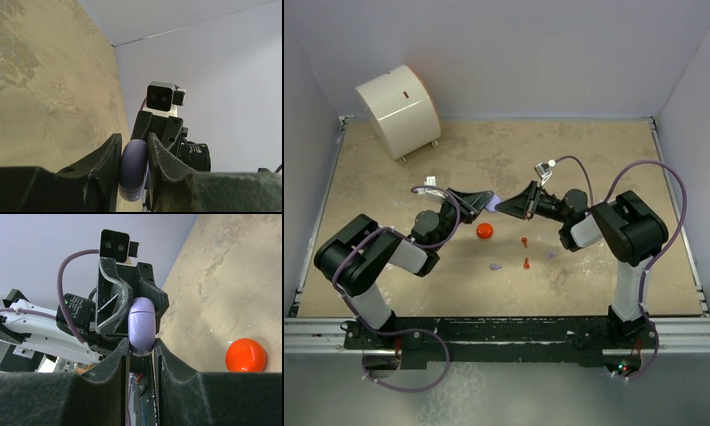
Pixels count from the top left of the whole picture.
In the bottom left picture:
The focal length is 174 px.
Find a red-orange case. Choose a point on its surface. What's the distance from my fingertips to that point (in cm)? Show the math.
Where the fingertips would meet: at (142, 340), depth: about 15.0 cm
Red-orange case: at (246, 354), depth: about 19.8 cm
Forward = object depth - fingertip depth = 19.8 - 15.0 = 4.8 cm
Right of the fingertips: about 11.9 cm
Down from the fingertips: about 2.2 cm
Total distance = sqrt(forward^2 + right^2 + down^2) = sqrt(4.8^2 + 11.9^2 + 2.2^2) = 13.0 cm
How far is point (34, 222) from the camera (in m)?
0.595
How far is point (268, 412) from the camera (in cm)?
3.0
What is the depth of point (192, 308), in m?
0.400
